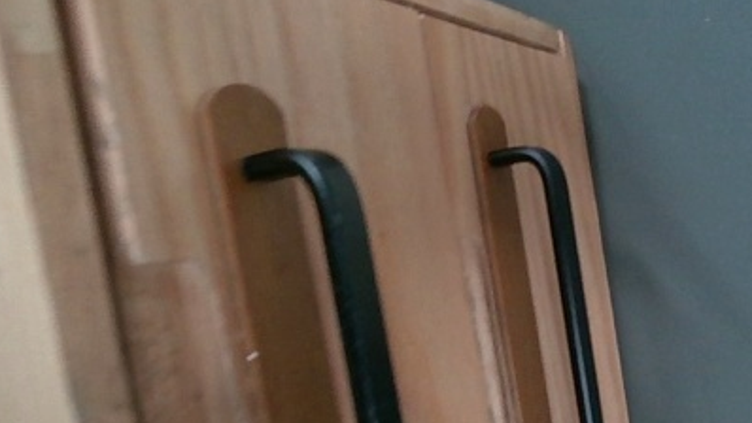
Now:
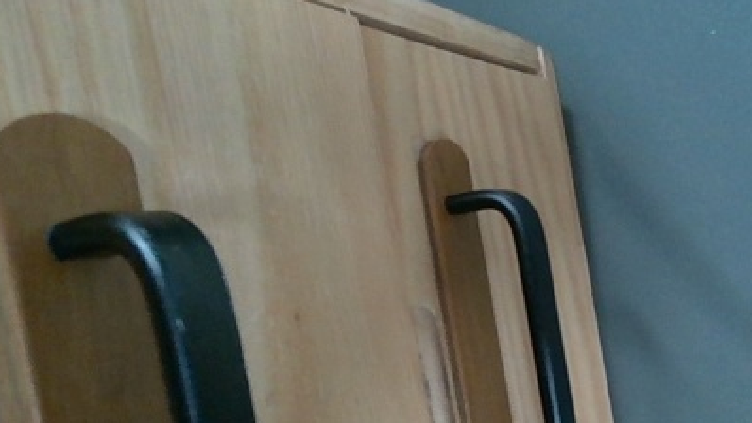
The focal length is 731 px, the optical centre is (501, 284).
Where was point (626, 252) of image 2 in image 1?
[631, 205]
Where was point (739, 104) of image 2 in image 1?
[727, 80]
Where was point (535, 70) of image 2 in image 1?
[556, 50]
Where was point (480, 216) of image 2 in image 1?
[515, 168]
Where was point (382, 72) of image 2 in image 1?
[439, 53]
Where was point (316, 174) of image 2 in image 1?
[394, 131]
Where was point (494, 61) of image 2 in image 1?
[522, 43]
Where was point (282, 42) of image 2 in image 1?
[370, 31]
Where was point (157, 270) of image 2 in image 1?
[321, 185]
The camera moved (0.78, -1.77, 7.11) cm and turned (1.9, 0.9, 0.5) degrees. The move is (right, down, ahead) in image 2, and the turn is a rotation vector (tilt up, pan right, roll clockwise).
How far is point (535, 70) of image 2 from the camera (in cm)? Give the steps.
Same point in image 1: (556, 50)
Lens distortion: small
Corrected for the turn = (556, 50) rotated by (-1.9, -0.9, -0.5) degrees = (542, 76)
Disparity in x = 542 - 535 = 7 px, too small to triangulate
Depth ≈ 36.3 cm
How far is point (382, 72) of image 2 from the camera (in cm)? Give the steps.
Same point in image 1: (439, 53)
Lens distortion: small
Corrected for the turn = (439, 53) rotated by (-1.9, -0.9, -0.5) degrees = (426, 80)
Disparity in x = 426 - 382 = 44 px
Pixels from centre = 426 - 501 = -75 px
Depth = (focal length · move right - pixels from centre · move ahead) / disparity = (731 · 0.78 - (-75) · 7.11) / 44 = (570.18 - (-533.25)) / 44 = 1103.43 / 44 = 25.1 cm
